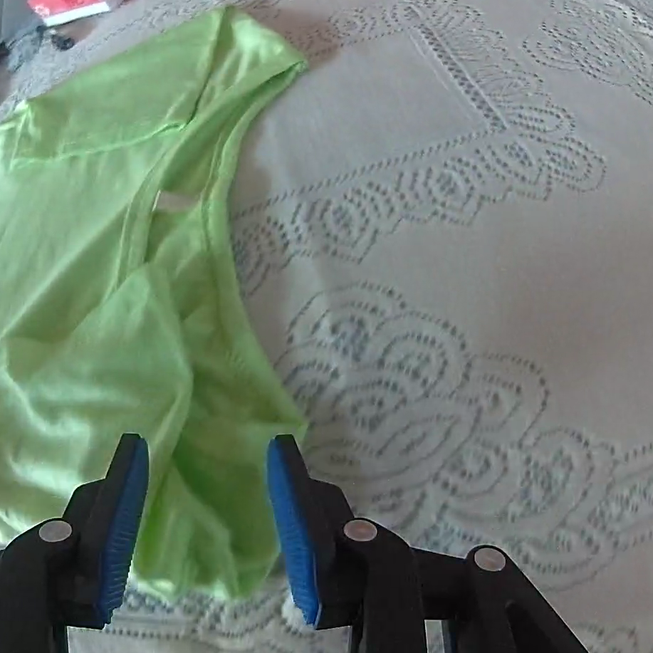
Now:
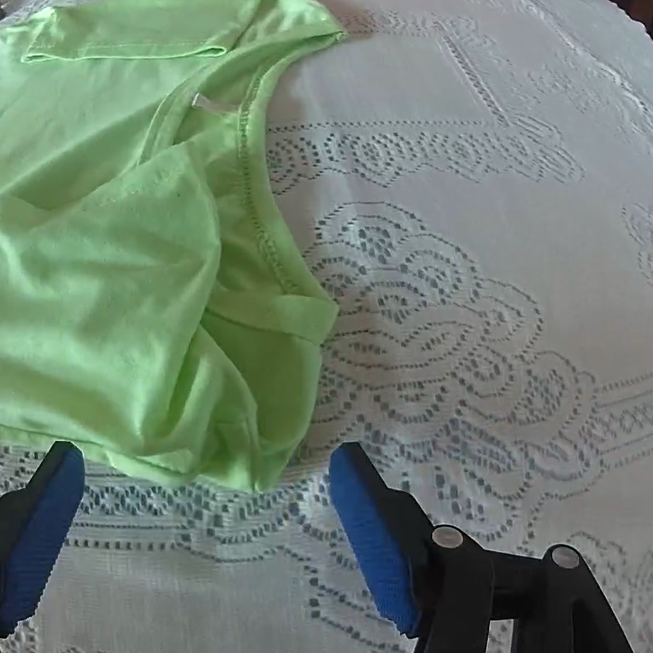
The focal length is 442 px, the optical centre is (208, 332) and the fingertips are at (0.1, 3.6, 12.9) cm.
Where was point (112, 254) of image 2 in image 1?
[99, 396]
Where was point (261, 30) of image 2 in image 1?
[218, 84]
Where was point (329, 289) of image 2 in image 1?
[301, 401]
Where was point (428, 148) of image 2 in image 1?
[408, 193]
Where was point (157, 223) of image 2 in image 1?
[130, 362]
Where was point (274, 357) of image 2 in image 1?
[243, 486]
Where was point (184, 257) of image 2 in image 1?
[158, 394]
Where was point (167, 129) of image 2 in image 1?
[137, 241]
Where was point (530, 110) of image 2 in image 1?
[531, 95]
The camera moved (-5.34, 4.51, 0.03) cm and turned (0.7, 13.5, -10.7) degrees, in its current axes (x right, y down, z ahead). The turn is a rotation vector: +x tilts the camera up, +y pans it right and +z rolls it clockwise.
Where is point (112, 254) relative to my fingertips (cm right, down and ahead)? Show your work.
Same point in image 1: (99, 396)
Lens distortion: small
Without the rotation = (99, 396) rotated by (-0.7, -13.5, 10.7) degrees = (-32, 374)
Parallax in x = -32 - 112 = -144 px
Pixels from centre = -32 - 208 = -240 px
Depth = (focal length × move right - pixels from centre × move ahead) / parallax = (442 × (-5.34) - (-240) × 0.03) / (-144) = (-2360.28 - (-7.2)) / (-144) = -2353.08 / (-144) = 16.3 cm
Right of the camera = (x - centre x) × depth / focal length = (112 - 208) × 16.3 / 442 = -3.5 cm
Down from the camera = (y - centre y) × depth / focal length = (254 - 332) × 16.3 / 442 = -2.9 cm
Offset = (right, down, depth) - fingertips = (-3.5, -2.9, 16.3) - (0.1, 3.6, 12.9) = (-3.6, -6.5, 3.4) cm
If I closed now, would that point be between the fingertips? no
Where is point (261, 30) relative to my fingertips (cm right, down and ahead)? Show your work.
Same point in image 1: (218, 84)
Lens distortion: large, but it mostly cancels out here
Without the rotation = (218, 84) rotated by (-0.7, -13.5, 10.7) degrees = (160, 85)
Parallax in x = 160 - 261 = -101 px
Pixels from centre = 160 - 208 = -48 px
Depth = (focal length × move right - pixels from centre × move ahead) / parallax = (442 × (-5.34) - (-48) × 0.03) / (-101) = (-2360.28 - (-1.44)) / (-101) = -2358.84 / (-101) = 23.4 cm
Right of the camera ≈ 3.4 cm
Down from the camera ≈ -19.5 cm
Offset = (right, down, depth) - fingertips = (3.4, -19.5, 23.4) - (0.1, 3.6, 12.9) = (3.3, -23.1, 10.5) cm
If I closed now, would that point be between the fingertips? no
